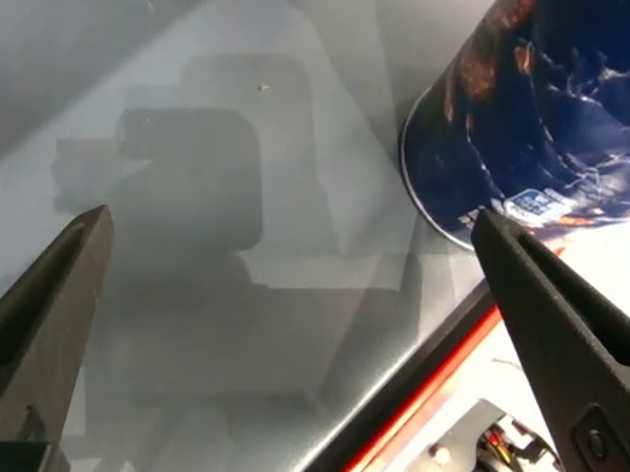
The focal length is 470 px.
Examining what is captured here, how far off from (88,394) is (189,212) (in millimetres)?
65

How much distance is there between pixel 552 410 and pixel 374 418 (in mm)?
59

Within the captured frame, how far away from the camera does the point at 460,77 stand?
12.3 centimetres

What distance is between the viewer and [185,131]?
0.157 metres

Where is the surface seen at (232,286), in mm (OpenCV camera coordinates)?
(-27, 16, 147)

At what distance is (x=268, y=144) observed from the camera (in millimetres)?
159

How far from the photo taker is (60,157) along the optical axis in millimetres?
150

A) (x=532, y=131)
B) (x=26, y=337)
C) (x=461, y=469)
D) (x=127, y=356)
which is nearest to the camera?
(x=26, y=337)

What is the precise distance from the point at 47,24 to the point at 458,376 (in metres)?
0.188

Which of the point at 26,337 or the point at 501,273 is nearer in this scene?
the point at 26,337

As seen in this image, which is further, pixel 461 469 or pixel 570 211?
pixel 461 469

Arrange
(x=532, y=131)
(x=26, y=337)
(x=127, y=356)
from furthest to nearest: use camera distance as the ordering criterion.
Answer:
(x=127, y=356)
(x=532, y=131)
(x=26, y=337)

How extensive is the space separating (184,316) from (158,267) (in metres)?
0.018

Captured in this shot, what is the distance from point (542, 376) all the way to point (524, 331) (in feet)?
0.035

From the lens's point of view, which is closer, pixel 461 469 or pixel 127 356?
pixel 127 356

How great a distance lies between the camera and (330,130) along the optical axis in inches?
6.41

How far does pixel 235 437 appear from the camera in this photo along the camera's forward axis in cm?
13.6

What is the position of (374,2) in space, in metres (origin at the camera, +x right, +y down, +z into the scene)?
(0.021, -0.086, 0.177)

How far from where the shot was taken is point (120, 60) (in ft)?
0.528

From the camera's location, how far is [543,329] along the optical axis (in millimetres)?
102

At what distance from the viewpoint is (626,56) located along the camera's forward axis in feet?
0.256

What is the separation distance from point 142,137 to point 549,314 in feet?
0.426

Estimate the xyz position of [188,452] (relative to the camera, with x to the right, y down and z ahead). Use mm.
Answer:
(-38, 65, 133)
